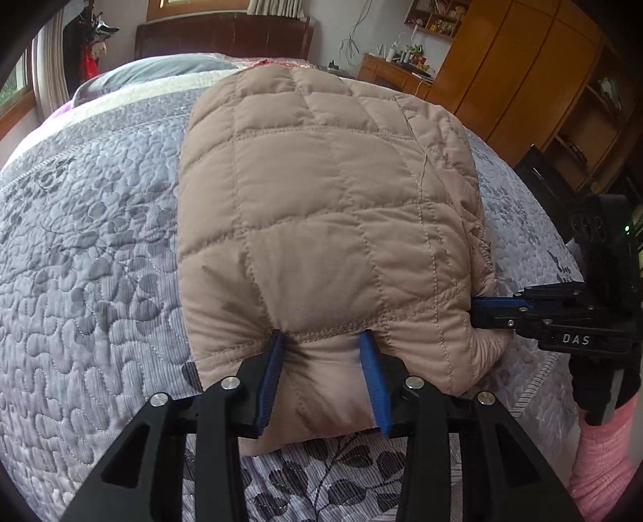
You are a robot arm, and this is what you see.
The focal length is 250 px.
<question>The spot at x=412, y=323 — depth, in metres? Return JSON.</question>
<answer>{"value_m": 0.111}</answer>
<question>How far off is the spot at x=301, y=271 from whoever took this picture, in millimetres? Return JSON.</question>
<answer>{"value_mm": 106}</answer>
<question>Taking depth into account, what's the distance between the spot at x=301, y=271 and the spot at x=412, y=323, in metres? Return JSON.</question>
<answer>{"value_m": 0.058}</answer>
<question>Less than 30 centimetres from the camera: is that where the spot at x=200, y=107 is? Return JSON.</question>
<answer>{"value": true}</answer>
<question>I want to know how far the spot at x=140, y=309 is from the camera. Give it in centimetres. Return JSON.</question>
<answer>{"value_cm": 13.0}</answer>
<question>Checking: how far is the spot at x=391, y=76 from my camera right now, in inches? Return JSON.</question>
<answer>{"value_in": 70.6}</answer>
